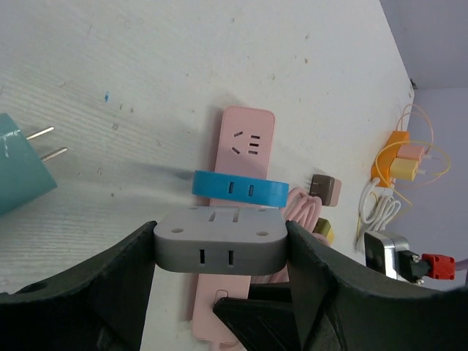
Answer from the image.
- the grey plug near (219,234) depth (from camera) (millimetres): 124
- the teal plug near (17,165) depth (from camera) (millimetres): 129
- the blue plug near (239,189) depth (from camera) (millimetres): 187
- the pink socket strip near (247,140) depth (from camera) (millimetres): 224
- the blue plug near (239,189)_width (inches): 0.7
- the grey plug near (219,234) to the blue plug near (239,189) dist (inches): 2.6
